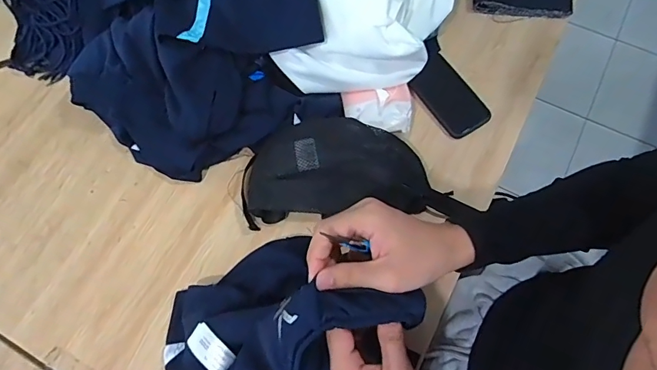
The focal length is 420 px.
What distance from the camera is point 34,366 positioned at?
57.8 cm

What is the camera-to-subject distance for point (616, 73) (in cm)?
164.4

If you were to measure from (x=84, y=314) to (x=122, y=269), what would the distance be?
7.8 cm

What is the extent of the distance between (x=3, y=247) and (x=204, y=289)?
0.332 meters

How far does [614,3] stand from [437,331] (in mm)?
1786

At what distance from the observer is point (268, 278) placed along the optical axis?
547 millimetres

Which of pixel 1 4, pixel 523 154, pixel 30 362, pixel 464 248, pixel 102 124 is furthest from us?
pixel 523 154

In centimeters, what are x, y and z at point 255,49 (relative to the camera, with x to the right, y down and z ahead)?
(-10.4, -19.2, 59.7)

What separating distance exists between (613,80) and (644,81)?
0.114 metres

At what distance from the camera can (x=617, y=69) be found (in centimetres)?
165.0

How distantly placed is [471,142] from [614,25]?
4.897 feet

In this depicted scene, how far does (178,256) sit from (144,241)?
59 millimetres

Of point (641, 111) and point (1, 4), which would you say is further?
point (641, 111)

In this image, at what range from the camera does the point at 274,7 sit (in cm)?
58.7

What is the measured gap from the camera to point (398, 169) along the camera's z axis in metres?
0.607

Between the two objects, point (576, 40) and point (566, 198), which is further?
point (576, 40)

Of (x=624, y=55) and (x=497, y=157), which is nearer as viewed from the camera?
(x=497, y=157)

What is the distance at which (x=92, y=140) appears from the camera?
2.286 ft

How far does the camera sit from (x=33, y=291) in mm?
617

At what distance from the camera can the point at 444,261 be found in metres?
0.383

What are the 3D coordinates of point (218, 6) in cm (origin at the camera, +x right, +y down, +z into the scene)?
(-15.2, -24.6, 58.1)

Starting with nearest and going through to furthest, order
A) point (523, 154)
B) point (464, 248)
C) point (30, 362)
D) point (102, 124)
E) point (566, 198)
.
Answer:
1. point (464, 248)
2. point (566, 198)
3. point (30, 362)
4. point (102, 124)
5. point (523, 154)

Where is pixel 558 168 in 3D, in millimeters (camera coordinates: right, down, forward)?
(820, -60, 1500)
